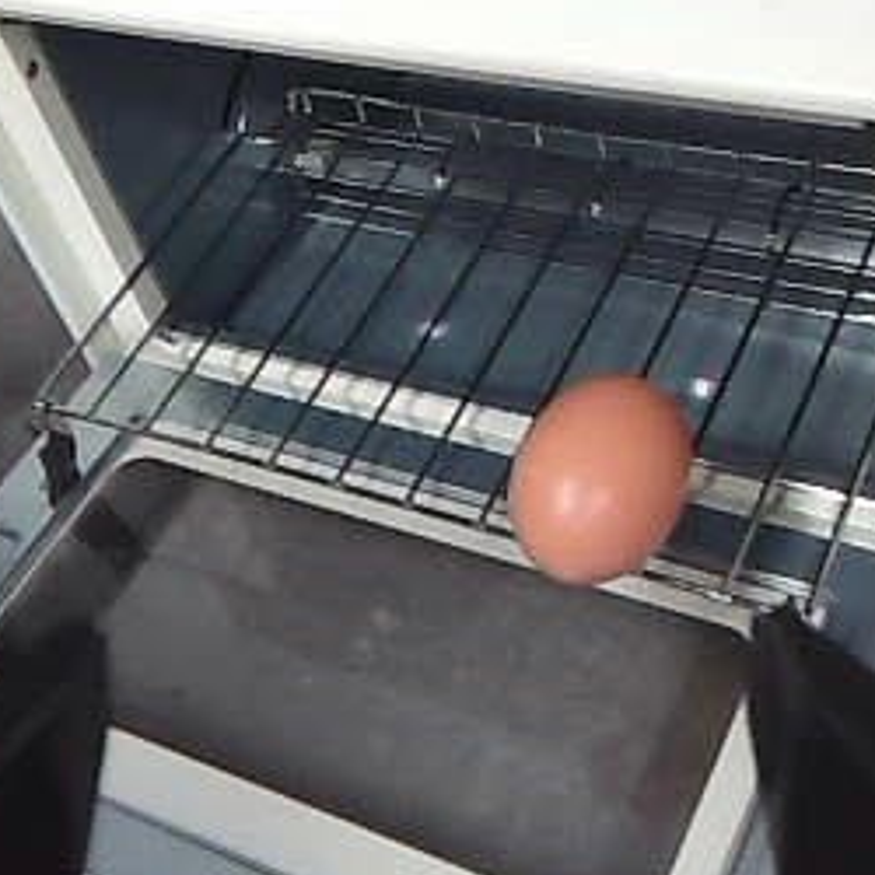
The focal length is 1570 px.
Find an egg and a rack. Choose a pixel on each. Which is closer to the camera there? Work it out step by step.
Egg: at (600, 467), depth ≈ 42.0 cm
Rack: at (351, 309), depth ≈ 57.7 cm
Compare the depths: 42.0 < 57.7
Closer: egg
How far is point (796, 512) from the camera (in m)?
0.43
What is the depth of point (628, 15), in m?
0.35
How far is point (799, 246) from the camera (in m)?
0.53
